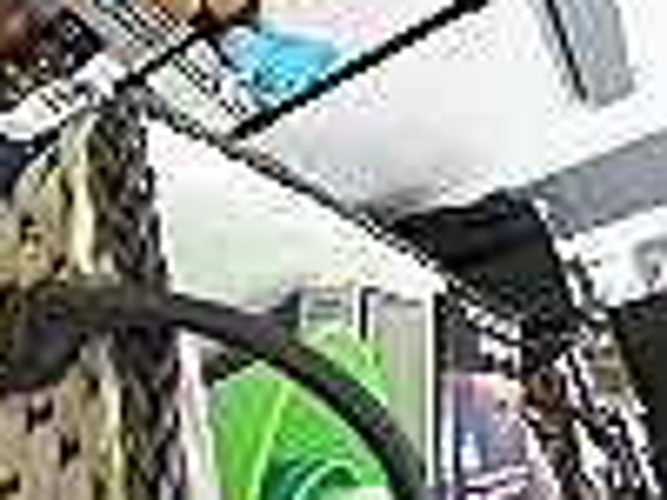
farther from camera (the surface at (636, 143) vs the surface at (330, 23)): surface at (636, 143)
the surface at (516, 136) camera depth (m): 1.90
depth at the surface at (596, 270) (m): 2.78
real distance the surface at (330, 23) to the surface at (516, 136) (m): 0.75
